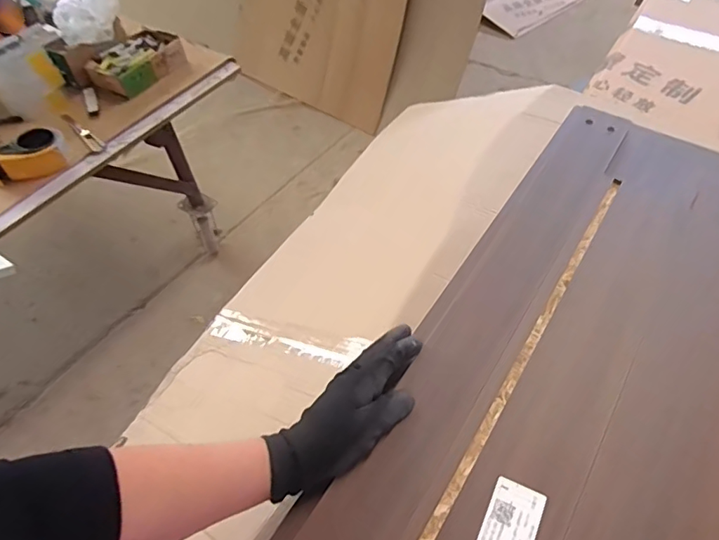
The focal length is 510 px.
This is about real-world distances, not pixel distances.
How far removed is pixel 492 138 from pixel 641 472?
53.2 centimetres

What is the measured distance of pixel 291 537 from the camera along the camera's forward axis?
1.255 ft

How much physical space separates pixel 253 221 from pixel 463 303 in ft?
5.099

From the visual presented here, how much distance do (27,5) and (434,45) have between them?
1297mm

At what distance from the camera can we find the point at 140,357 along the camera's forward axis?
1658mm

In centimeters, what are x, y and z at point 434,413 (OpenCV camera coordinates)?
(6.7, 12.6, 43.5)

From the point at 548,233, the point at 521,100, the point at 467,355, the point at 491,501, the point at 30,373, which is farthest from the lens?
the point at 30,373

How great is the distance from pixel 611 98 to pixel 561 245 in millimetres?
402

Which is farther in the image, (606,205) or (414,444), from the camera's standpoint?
(606,205)

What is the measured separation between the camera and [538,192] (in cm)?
60.2

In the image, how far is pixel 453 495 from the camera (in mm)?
396

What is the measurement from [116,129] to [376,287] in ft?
3.100

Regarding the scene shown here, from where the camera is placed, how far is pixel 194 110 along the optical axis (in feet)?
7.114

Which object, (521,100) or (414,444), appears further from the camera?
(521,100)

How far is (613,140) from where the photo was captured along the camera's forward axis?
65.4 cm

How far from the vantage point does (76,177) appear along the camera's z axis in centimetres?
120.9

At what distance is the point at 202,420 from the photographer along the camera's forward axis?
2.045ft

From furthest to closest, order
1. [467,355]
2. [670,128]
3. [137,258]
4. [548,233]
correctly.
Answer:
[137,258]
[670,128]
[548,233]
[467,355]

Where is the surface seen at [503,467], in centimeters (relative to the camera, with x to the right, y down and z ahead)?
(11.9, 16.3, 40.1)

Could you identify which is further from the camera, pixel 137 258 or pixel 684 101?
pixel 137 258

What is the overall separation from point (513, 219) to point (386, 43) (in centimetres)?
176.8

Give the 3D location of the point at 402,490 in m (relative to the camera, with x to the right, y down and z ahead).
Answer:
(0.035, 0.177, 0.395)

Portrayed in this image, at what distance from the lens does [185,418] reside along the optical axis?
0.645 meters
